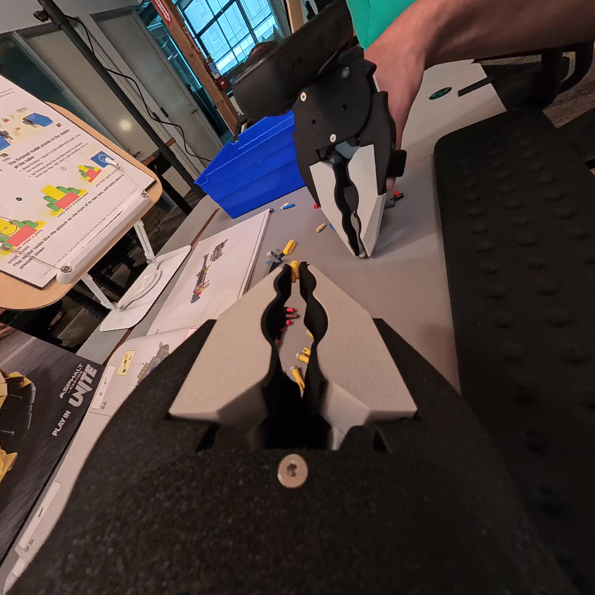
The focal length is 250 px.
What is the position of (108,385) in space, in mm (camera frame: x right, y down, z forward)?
(-250, 116, 331)

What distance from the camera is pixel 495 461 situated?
2.16 inches

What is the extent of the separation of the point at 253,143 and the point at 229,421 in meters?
0.69

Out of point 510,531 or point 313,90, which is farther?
point 313,90

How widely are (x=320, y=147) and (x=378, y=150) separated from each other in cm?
5.2

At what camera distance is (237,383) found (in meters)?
0.07

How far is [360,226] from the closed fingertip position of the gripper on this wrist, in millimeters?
122

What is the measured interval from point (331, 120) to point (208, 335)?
8.22 inches

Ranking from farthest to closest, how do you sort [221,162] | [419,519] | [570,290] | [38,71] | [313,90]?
[38,71]
[221,162]
[313,90]
[570,290]
[419,519]

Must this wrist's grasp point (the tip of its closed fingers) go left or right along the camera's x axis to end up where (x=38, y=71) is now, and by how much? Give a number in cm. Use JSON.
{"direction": "left", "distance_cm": 321.2}

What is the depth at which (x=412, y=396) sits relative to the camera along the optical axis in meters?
0.07

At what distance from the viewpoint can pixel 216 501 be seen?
45 mm

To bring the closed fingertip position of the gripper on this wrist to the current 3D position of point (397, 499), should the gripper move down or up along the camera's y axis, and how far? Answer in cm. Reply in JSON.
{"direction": "down", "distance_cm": 5.1}

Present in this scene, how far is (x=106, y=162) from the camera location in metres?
0.46

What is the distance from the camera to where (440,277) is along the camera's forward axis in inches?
8.38

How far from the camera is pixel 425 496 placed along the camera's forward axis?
1.82 inches

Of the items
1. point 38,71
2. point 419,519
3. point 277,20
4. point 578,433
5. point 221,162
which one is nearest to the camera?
point 419,519

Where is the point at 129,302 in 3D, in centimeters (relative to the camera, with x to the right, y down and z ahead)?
(-35.8, 1.2, 53.1)

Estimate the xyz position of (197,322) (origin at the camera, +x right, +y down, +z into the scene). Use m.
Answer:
(-0.141, 0.035, 0.351)

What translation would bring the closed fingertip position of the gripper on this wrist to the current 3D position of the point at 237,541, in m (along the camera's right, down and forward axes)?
(-0.010, 0.055, -0.112)

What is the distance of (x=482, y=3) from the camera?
8.11 inches

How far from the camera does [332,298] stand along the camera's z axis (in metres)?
0.11

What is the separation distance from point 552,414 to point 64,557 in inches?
6.86

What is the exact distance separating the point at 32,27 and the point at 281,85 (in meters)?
5.30

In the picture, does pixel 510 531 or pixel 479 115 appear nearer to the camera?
pixel 510 531

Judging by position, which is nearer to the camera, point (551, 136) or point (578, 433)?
point (578, 433)

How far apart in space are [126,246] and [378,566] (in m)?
2.71
